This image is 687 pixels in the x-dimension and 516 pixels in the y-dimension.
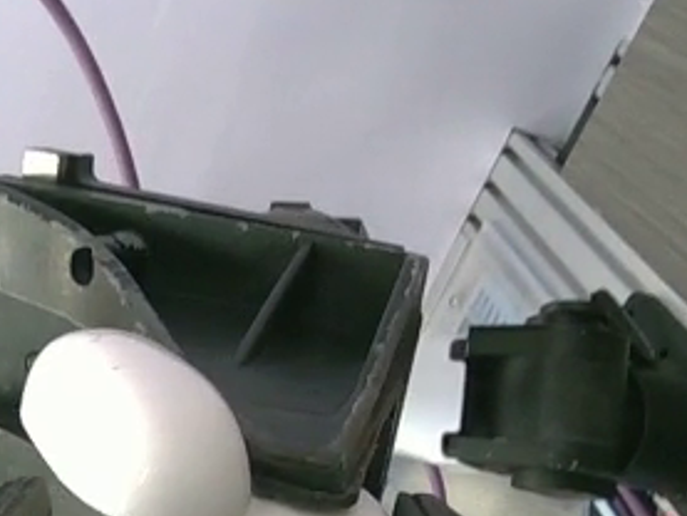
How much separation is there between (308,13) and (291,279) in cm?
52.6

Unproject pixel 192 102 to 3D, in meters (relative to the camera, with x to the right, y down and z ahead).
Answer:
(-0.107, -0.107, 0.691)

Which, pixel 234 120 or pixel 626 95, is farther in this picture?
pixel 234 120

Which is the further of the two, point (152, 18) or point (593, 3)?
point (593, 3)

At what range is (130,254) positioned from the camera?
7.51 inches

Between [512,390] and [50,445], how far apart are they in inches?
13.91

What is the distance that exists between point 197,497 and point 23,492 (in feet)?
0.097

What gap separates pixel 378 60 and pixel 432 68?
4.2 cm

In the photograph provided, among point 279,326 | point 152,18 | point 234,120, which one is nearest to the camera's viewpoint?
point 279,326

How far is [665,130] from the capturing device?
615 mm

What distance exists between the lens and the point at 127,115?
68.4 cm

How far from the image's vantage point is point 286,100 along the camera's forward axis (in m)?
0.709

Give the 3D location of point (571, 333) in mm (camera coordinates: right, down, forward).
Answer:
(101, 35, 448)

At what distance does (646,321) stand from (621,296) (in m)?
0.036

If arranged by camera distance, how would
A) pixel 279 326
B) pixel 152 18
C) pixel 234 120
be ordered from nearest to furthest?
pixel 279 326, pixel 152 18, pixel 234 120

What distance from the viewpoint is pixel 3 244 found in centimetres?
19.4

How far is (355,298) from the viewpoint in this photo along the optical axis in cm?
19.1

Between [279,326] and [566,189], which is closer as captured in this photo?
[279,326]

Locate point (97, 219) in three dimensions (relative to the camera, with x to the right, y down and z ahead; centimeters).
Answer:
(-5.1, -0.8, 20.1)

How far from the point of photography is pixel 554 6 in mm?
726

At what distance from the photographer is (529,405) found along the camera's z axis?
1.468 feet

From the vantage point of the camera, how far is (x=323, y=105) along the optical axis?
71.9 centimetres

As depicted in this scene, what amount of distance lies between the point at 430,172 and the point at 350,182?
0.205 feet
